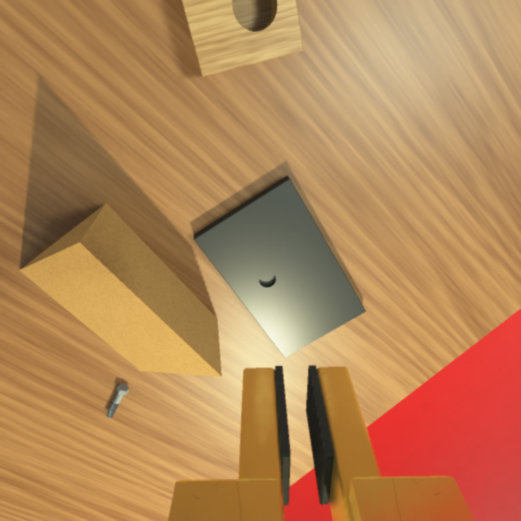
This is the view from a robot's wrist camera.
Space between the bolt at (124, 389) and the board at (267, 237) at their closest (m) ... 0.131
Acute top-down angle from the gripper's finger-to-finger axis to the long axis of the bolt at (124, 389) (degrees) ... 61
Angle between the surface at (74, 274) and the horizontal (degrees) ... 39
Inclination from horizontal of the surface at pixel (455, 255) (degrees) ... 0
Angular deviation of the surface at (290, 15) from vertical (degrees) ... 90
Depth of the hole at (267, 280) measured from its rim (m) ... 0.004
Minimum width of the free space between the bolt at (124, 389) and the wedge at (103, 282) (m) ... 0.019
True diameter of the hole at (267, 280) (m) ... 0.014
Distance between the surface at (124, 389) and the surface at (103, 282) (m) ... 0.146
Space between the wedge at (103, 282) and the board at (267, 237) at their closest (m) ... 0.028
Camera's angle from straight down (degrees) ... 27
